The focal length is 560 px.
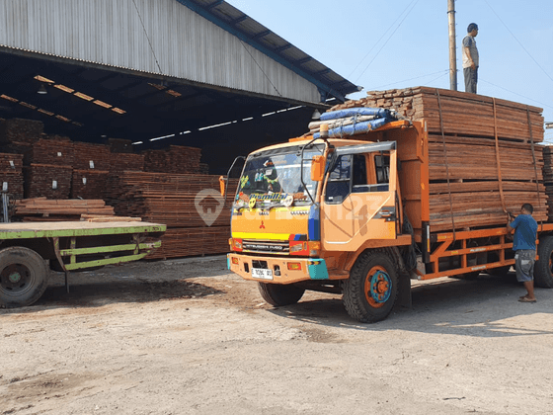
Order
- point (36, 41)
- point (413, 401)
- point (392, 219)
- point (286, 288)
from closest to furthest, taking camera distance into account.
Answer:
point (413, 401), point (392, 219), point (286, 288), point (36, 41)

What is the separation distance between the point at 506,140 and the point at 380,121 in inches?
135

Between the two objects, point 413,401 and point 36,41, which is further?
point 36,41

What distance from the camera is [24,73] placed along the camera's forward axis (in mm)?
16776

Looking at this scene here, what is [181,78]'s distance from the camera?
15.9 meters

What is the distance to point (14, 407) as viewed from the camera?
4.53 meters

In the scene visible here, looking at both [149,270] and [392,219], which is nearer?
[392,219]

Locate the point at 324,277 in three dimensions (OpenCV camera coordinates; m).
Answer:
(0.62, 0.90, 7.19)

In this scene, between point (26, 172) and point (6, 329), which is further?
point (26, 172)

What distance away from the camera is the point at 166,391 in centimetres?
478

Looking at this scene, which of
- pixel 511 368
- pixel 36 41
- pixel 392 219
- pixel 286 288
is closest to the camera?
pixel 511 368

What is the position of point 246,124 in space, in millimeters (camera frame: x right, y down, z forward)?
(-1247, -3468, 23110)

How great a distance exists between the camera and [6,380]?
527 cm

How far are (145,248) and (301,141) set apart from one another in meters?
4.44

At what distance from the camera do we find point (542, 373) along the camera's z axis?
5.20m

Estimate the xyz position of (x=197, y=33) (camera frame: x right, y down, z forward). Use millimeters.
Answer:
(-2340, -5139, 16429)

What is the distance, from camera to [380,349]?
20.4 ft

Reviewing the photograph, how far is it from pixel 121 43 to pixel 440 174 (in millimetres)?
10014

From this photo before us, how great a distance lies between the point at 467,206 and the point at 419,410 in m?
5.29

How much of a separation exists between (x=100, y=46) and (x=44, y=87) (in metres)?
4.86

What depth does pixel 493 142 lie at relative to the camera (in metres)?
9.61

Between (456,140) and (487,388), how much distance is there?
16.6ft

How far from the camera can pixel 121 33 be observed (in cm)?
1494
